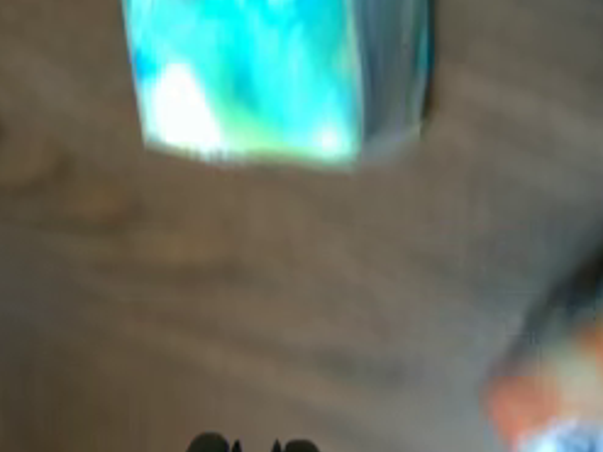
[INFO] nearer the camera, the point at (340, 313) or the point at (72, 30): point at (340, 313)
[INFO] the point at (72, 30) distance from the point at (96, 8) (cm): 1.2
[INFO] closer: the point at (201, 89) or the point at (406, 450): point at (201, 89)
[INFO] measured depth of the point at (299, 72) (cm): 12.7
[INFO] the point at (223, 421) distance to camera (cm): 20.9
[INFO] the point at (96, 8) depth value (cm): 19.4
[INFO] measured distance the point at (340, 313) to the point at (223, 421) (cm): 5.5
[INFO] real distance the point at (406, 450) to the point at (201, 89) (cm): 9.1
